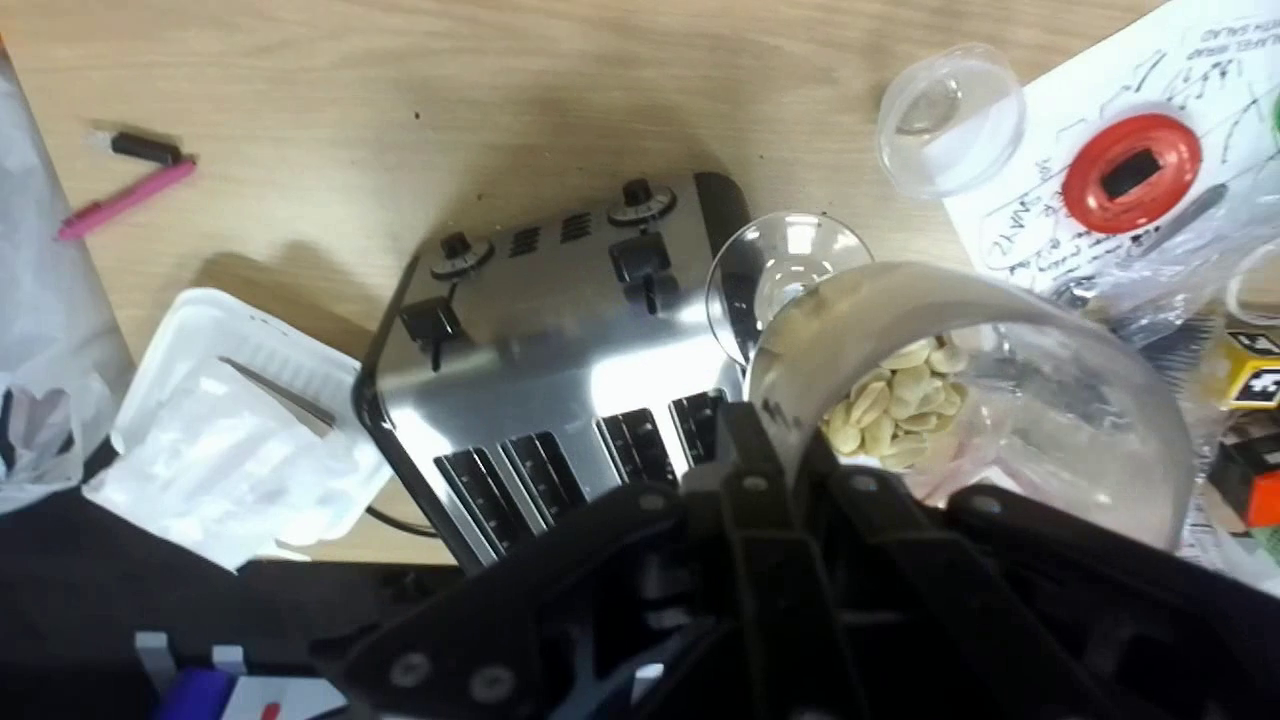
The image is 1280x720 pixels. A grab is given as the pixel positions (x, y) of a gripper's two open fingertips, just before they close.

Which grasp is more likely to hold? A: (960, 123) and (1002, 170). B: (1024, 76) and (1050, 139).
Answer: A

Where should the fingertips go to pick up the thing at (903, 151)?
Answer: [[867, 195], [924, 130]]

